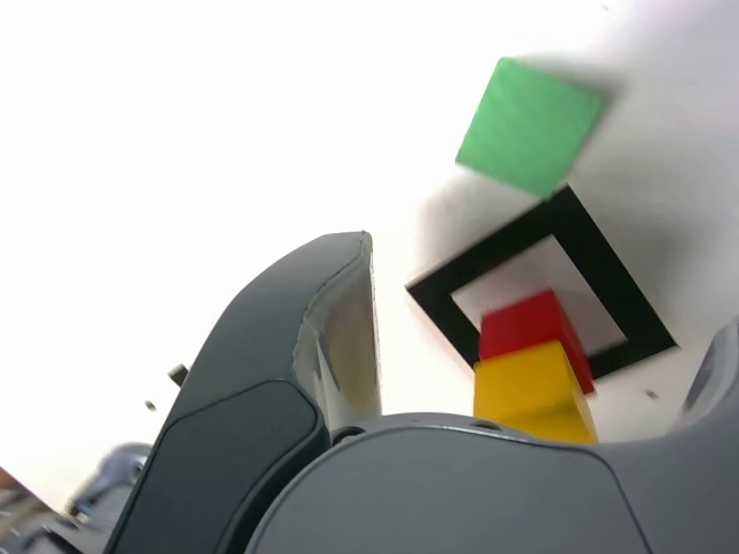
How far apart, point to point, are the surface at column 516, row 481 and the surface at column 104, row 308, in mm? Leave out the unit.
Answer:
327
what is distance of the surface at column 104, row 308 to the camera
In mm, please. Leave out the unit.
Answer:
312
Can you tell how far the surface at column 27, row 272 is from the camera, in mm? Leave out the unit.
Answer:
314
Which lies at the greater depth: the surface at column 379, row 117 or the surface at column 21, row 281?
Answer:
surface at column 21, row 281
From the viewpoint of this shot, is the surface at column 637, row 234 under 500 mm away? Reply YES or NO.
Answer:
YES
